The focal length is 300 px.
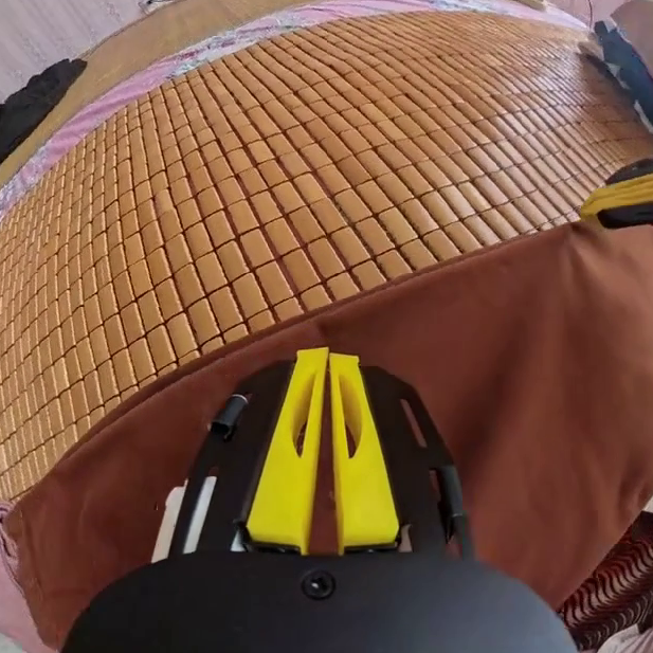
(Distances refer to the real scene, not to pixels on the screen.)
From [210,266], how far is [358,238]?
155mm

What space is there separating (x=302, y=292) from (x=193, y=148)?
0.286 meters

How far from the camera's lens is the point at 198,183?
33.3 centimetres

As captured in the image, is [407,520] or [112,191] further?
[112,191]

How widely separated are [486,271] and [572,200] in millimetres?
206

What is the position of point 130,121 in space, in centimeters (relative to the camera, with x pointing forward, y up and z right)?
(42.1, 39.8, -37.1)

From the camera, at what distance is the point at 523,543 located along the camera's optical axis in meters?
0.178

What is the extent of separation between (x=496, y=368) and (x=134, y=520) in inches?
13.90

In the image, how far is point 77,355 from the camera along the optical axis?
0.290 m

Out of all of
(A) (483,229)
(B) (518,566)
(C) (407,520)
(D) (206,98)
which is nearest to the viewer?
(C) (407,520)

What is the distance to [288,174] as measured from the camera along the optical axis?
326 millimetres

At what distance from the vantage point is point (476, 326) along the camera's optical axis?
235mm

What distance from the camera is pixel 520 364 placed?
0.222 meters

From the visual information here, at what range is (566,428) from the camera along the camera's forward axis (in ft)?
0.665

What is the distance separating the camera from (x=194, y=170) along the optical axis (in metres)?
0.341

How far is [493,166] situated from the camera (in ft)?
1.018

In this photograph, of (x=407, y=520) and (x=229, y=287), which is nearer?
(x=407, y=520)

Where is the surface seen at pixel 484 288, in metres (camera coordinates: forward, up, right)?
(0.245, 0.036, 0.141)

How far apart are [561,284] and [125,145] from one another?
658mm

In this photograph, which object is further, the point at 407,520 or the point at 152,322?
the point at 152,322

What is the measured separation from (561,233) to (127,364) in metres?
0.495

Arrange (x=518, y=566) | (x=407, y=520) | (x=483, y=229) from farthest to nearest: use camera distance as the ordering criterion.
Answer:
(x=483, y=229)
(x=518, y=566)
(x=407, y=520)

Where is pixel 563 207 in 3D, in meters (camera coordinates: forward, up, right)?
(0.285, 0.154, 0.292)
